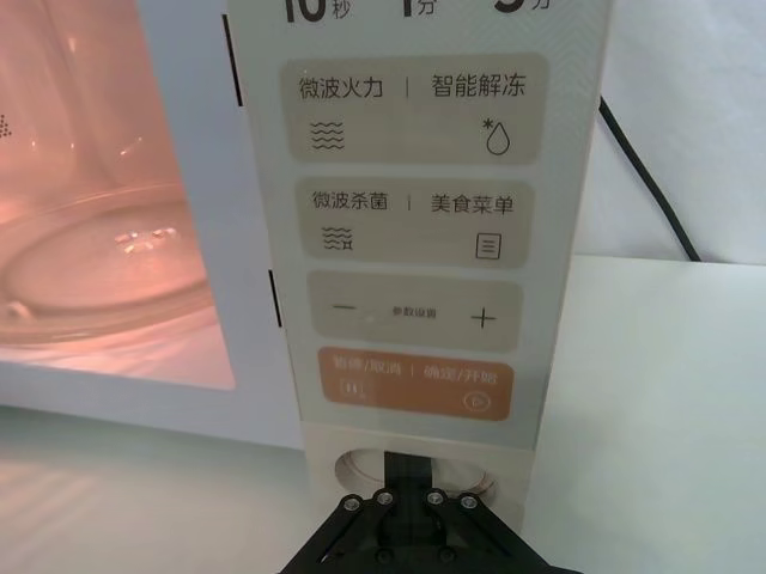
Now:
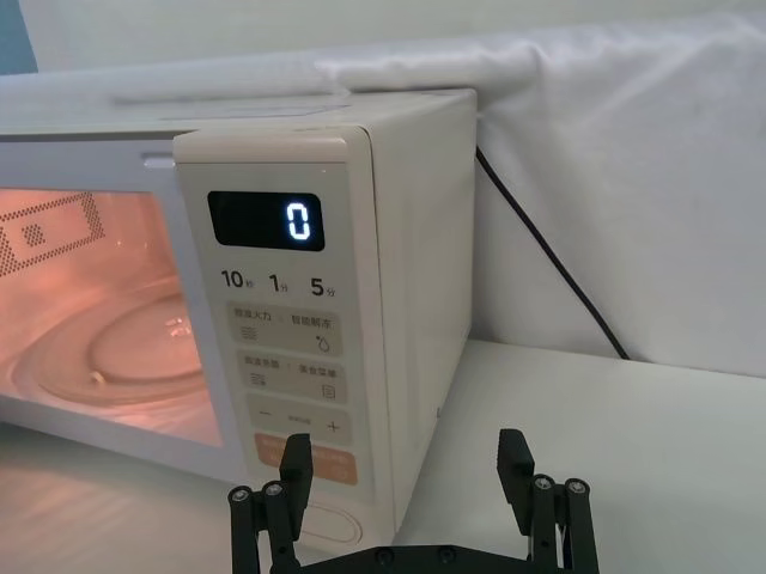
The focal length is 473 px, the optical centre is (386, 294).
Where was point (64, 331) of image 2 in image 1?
out of view
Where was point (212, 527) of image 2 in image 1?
[228, 509]
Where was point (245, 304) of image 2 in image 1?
[328, 64]
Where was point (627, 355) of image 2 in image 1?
[698, 256]
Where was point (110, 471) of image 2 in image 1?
[54, 442]
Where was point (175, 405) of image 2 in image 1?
[148, 338]
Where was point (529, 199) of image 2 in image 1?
hidden
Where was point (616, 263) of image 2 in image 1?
[703, 137]
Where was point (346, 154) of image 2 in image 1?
out of view
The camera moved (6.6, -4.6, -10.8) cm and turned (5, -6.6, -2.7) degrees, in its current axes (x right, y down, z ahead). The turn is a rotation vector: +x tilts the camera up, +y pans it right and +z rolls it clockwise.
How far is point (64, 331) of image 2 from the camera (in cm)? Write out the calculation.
Match in image 1: out of view, so can't triangulate
Estimated depth ≈ 46.8 cm
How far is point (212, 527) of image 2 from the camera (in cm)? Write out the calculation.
Match in image 1: (228, 509)
Lens distortion: small
Without the rotation = (228, 509) rotated by (-5, 6.6, 2.7) degrees = (270, 546)
Parallax in x = 270 - 212 = 58 px
Pixels from centre = 270 - 386 = -116 px
Depth = (focal length × move right - pixels from centre × move ahead) / parallax = (473 × 6.6 - (-116) × (-10.8)) / 58 = (3121.8 - 1252.8) / 58 = 1869 / 58 = 32.2 cm
